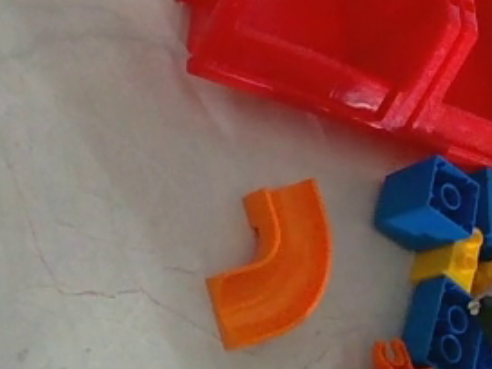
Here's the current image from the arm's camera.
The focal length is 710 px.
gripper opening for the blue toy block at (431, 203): 0.049 metres.
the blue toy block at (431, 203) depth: 0.353 metres.
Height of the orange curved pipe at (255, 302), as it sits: 0.018 metres.
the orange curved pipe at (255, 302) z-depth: 0.308 metres.
